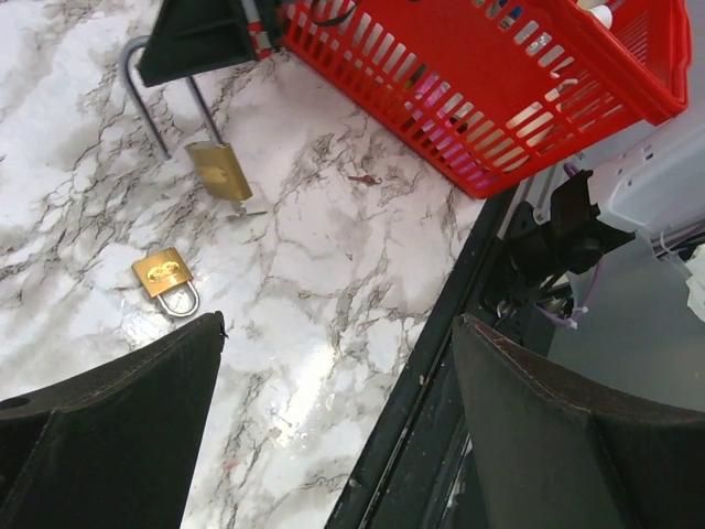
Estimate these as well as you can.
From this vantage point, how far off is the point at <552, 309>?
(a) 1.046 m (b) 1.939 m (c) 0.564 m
c
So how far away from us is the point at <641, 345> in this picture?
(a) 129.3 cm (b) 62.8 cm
b
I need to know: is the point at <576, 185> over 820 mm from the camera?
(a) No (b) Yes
a
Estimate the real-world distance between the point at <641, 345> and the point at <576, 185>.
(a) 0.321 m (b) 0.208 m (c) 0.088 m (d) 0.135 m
a
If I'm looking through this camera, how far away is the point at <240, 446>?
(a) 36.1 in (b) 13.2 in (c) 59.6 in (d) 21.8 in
b
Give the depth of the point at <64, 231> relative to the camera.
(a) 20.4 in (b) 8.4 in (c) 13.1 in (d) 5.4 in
c
